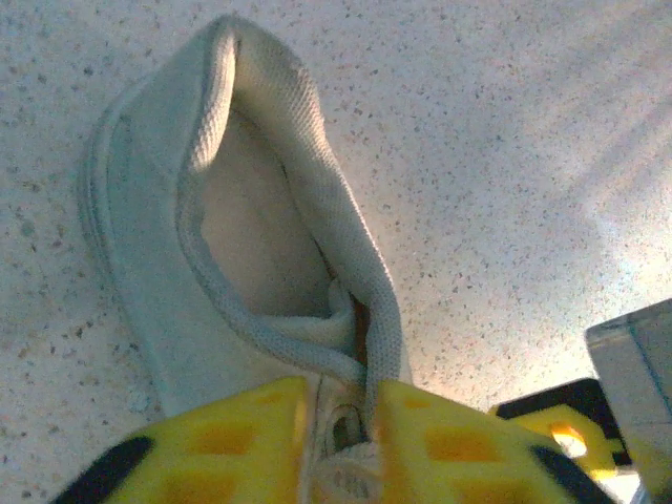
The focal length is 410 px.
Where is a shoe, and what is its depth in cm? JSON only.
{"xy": [227, 233], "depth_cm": 16.3}
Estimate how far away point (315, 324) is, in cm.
11.0
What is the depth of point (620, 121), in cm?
36.1
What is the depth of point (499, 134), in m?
0.272
